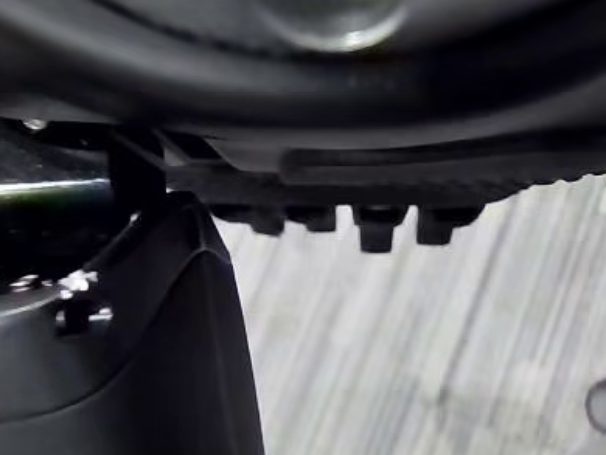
1. The surface at 48,31 and the surface at 316,280: which of them is farther from the lens?
The surface at 316,280 is further away.
2. The surface at 291,415 and the surface at 404,33: which of them is farther from the lens?
The surface at 291,415 is further away.
3. Estimate how far from the lens the surface at 516,239 is. (in cm)
The surface at 516,239 sits about 56.7 cm away.
4. Please report the distance between the lens and the surface at 337,303. (in cm)
60.3 cm.
5. Please tell me the depth of the surface at 355,454 as seen from the camera. (in cm)
It's about 56.4 cm away.
